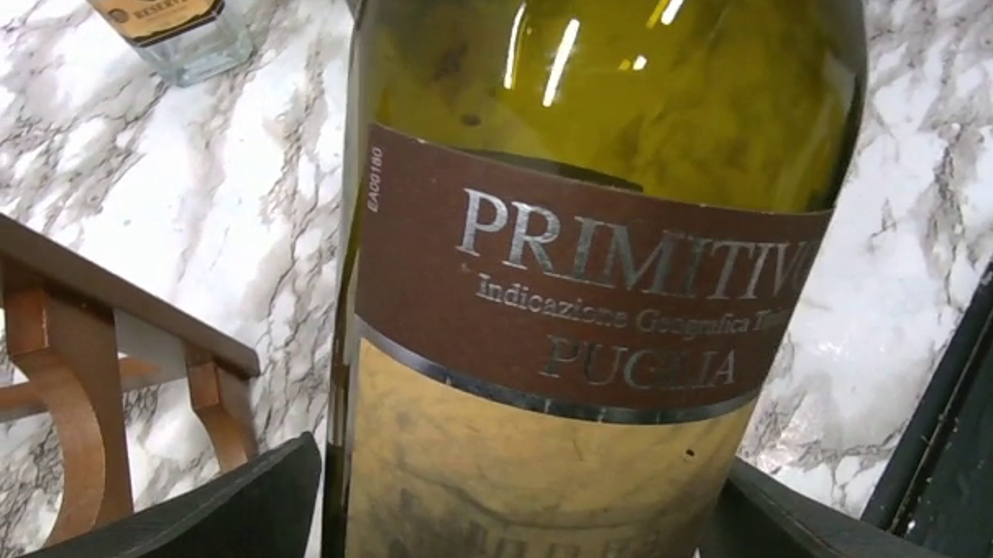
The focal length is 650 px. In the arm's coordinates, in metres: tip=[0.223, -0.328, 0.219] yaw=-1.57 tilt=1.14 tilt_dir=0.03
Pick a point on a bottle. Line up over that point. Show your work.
Bottle: pixel (599, 160)
Going straight down, the gripper lands at: (501, 455)
Offset right in the image ~ 0.019 m
Offset up in the image ~ 0.020 m
Image right, in the arm's axes = (cos(yaw), sin(yaw)) = (cos(-1.57), sin(-1.57)) = (0.001, -1.000)
Image up, in the arm's axes = (-sin(yaw), cos(yaw)) = (1.000, 0.001)
Move = offset right * image right + offset up * image up = 0.019 * (0.001, -1.000) + 0.020 * (1.000, 0.001) = (0.020, -0.019) m
Target = tip + move = (0.223, -0.328) + (0.020, -0.019) = (0.243, -0.347) m
Distance to move = sqrt(0.020**2 + (-0.019)**2) = 0.028 m
Lined up before moving (within 0.02 m)? 0.028 >= 0.02, so no
